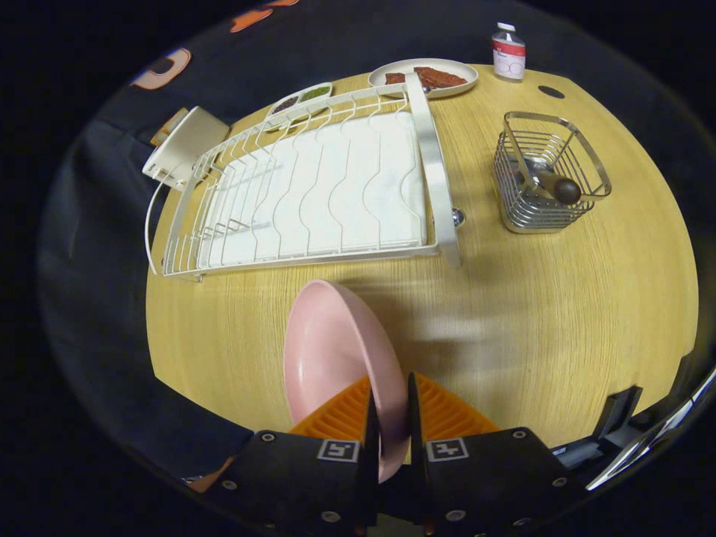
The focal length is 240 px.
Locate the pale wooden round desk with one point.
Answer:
[541,313]

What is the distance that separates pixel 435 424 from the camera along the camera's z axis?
79 mm

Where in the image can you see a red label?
(509,50)

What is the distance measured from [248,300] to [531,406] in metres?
0.346

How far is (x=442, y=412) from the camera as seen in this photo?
87 millimetres

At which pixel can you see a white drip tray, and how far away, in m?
(309, 187), 0.292 m

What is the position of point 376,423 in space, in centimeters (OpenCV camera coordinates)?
(0.5, 7.9, 8.8)

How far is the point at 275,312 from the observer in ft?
0.881

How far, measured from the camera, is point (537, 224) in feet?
0.521

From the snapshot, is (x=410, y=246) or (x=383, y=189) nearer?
(x=410, y=246)

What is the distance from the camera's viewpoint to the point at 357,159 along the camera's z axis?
10.90 inches

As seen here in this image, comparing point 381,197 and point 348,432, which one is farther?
point 381,197

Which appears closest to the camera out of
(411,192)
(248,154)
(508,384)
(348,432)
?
(348,432)

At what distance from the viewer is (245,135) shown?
0.298 metres

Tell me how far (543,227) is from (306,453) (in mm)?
238

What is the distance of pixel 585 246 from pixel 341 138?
338mm

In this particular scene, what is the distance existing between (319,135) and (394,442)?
407 millimetres

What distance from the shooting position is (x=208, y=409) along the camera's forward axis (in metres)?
0.286

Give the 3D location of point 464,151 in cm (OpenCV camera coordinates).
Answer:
(12.0, -16.3, 23.8)

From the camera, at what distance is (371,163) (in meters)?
0.268
